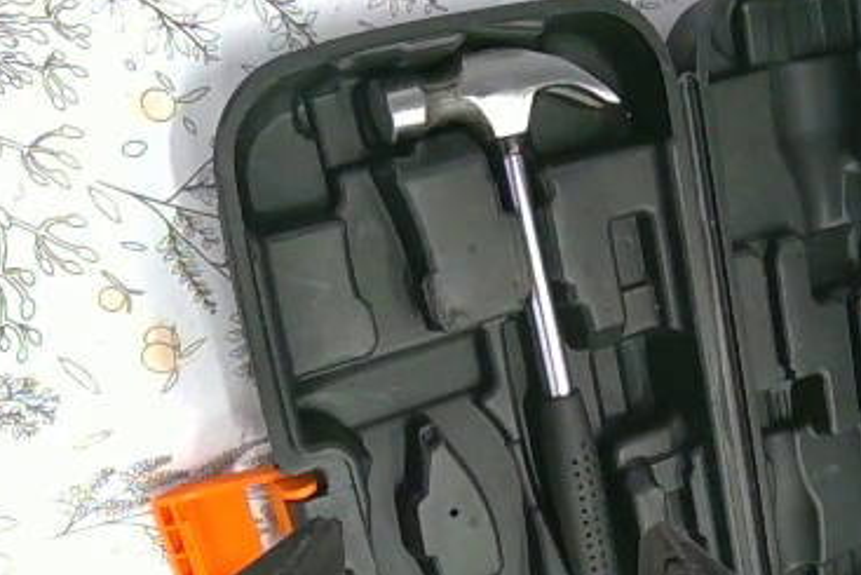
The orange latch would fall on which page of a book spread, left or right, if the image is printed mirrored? Right
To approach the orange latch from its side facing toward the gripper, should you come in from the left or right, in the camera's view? Right
